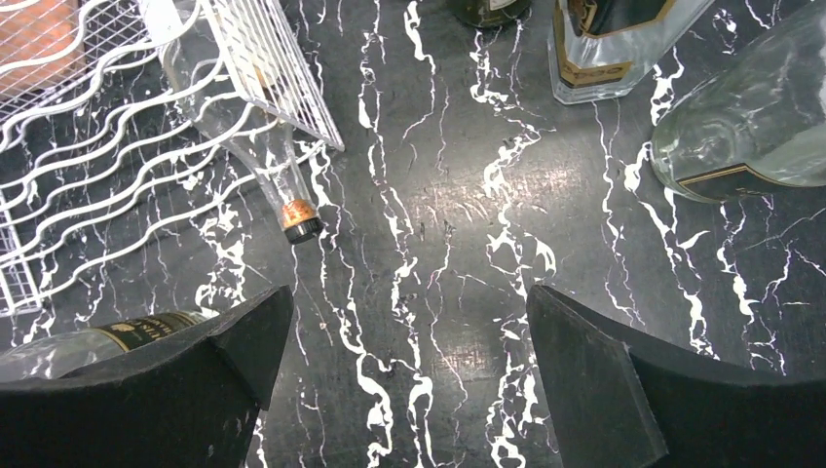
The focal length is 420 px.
Operator: Along the gripper's axis, how far is the wine bottle near (x=47, y=358) ahead of the jaws? Tell me briefly.
Robot: I'd say 3.2 cm.
Operator: Operator check: the wine bottle near (x=47, y=358) left or right of TCP? Tell me briefly.
Robot: Left.
Operator: What's the approach-axis offset to the label near (x=135, y=331) from the fingertips? Tell me briefly.
Robot: The label near (x=135, y=331) is 6.7 cm ahead.
